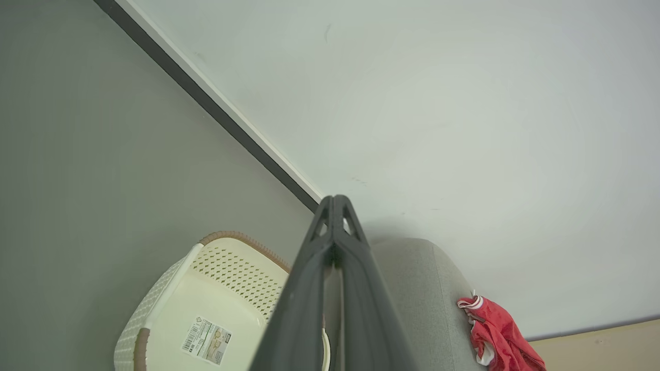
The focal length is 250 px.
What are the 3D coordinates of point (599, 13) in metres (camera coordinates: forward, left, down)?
(0.393, -0.463, -0.317)

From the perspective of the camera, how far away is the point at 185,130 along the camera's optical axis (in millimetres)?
536

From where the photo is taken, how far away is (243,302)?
50.5 cm

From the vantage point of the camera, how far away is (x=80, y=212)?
0.349 meters

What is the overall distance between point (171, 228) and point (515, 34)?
28.03 inches

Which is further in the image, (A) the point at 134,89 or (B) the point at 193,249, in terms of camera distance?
(A) the point at 134,89

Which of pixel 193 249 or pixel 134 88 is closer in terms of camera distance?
pixel 193 249

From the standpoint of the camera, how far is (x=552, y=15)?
1.334 ft

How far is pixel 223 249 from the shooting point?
1.315ft

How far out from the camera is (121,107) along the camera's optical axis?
0.441m

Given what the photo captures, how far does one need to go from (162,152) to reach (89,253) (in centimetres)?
21.5

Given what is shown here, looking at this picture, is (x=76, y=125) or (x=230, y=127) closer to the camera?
(x=76, y=125)

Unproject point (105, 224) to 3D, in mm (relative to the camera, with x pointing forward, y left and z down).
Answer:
(369, 342, 41)

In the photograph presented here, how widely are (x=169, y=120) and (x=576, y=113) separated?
85.9 centimetres

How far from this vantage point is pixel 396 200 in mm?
735

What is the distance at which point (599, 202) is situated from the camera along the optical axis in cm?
65.9

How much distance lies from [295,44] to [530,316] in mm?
1495

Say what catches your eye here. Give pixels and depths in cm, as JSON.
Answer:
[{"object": "barcode label", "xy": [206, 335], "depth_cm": 43.3}]
